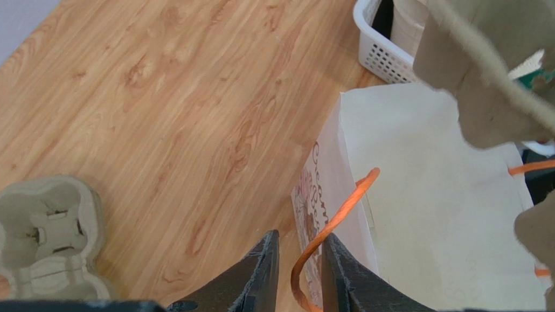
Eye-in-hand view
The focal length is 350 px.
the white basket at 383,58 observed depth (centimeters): 51
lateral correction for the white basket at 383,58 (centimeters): 12 to the right
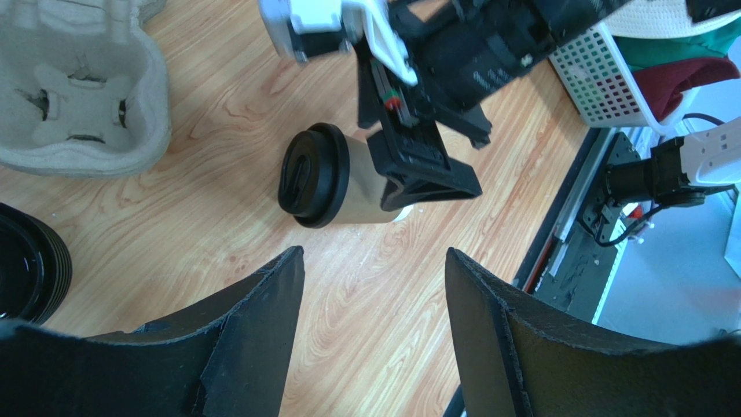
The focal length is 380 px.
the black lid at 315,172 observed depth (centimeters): 29
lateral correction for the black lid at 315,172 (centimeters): 5 to the left
